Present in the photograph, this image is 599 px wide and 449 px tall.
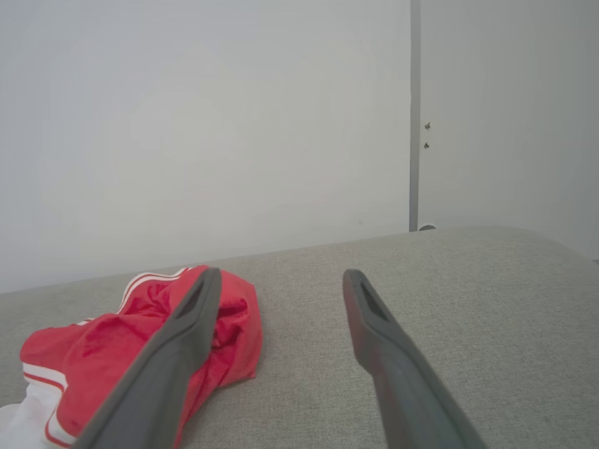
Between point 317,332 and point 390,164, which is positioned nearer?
point 317,332

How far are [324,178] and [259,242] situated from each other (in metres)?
0.19

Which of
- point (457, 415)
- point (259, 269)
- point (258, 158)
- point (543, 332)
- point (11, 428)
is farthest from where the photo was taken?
point (258, 158)

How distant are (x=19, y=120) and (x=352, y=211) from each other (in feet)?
2.07

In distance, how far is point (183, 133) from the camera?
1.757 ft

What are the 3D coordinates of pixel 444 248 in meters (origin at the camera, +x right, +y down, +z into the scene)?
(0.191, 0.032, 0.421)

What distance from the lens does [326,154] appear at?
57.5 centimetres

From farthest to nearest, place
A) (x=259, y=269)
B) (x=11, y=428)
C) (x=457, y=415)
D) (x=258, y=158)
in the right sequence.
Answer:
(x=258, y=158) → (x=259, y=269) → (x=11, y=428) → (x=457, y=415)

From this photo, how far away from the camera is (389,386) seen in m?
0.07

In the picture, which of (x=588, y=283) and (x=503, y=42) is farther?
(x=503, y=42)

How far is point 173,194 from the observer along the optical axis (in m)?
0.58

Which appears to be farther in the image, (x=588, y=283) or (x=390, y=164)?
(x=390, y=164)

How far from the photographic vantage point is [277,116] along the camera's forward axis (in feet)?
1.78

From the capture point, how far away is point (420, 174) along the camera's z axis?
2.081ft

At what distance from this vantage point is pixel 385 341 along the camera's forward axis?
0.237ft

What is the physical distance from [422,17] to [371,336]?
24.16 inches

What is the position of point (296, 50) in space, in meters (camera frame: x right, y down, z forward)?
(-0.006, -0.287, 0.504)

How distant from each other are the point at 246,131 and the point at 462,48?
406mm

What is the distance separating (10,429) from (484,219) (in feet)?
2.61

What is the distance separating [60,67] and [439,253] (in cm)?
65.3

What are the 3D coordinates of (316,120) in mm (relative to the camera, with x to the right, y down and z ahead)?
(29, -186, 550)

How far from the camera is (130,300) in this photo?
0.29 meters

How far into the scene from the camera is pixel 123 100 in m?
0.50
